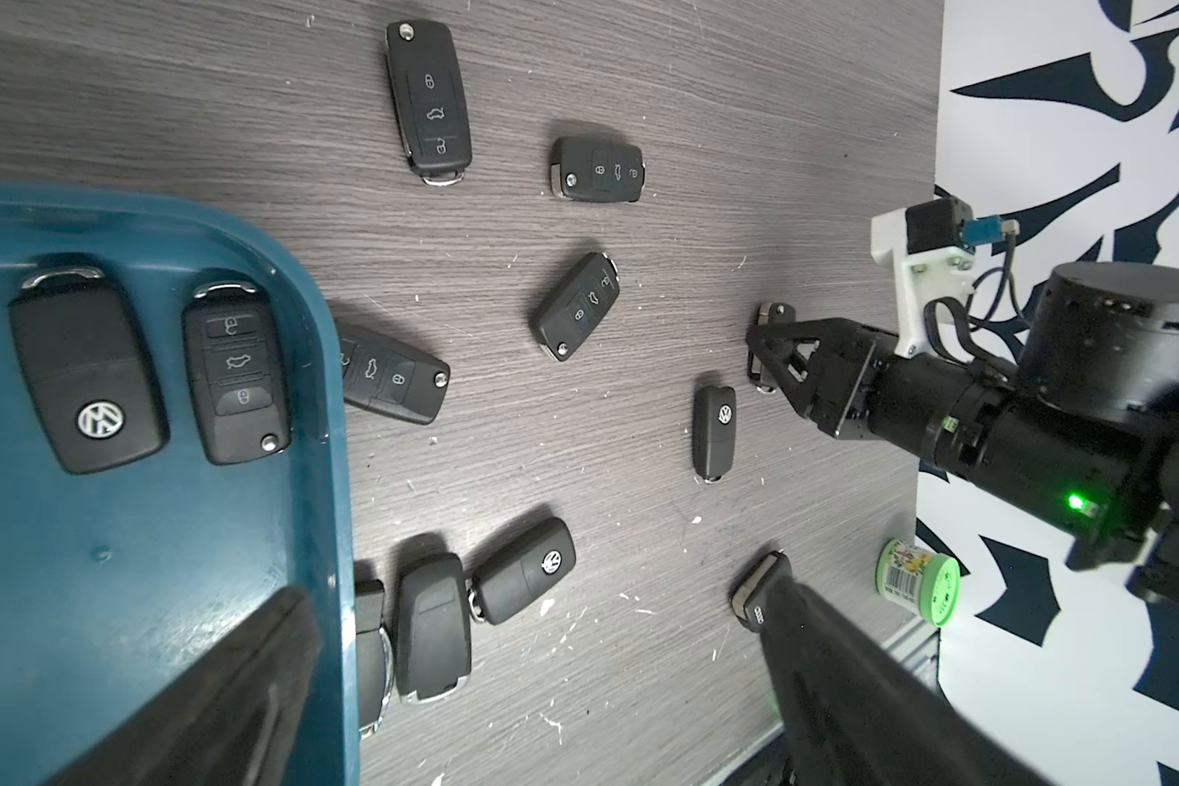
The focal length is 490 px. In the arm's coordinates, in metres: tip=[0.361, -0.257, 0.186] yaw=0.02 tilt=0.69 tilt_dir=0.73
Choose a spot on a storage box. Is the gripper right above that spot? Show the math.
Storage box: pixel (14, 561)
Going straight down, the gripper lands at: (351, 438)
Offset right in the picture ≈ -0.118 m
Offset up in the picture ≈ -0.026 m
Picture right, in the arm's axes = (cos(yaw), sin(yaw)) = (cos(0.02), sin(0.02)) = (1.000, 0.020)
Picture up, in the arm's axes = (-sin(yaw), cos(yaw)) = (-0.020, 1.000)
Move = offset right × picture right + offset up × picture up = -0.118 × (1.000, 0.020) + (-0.026) × (-0.020, 1.000) = (-0.117, -0.028) m
Goal = tip + move = (0.361, -0.257) + (-0.117, -0.028) = (0.244, -0.285) m
Distance to move = √((-0.117)² + (-0.028)²) = 0.120 m
Lined up (within 0.02 m)? 0.120 ≥ 0.02, so no
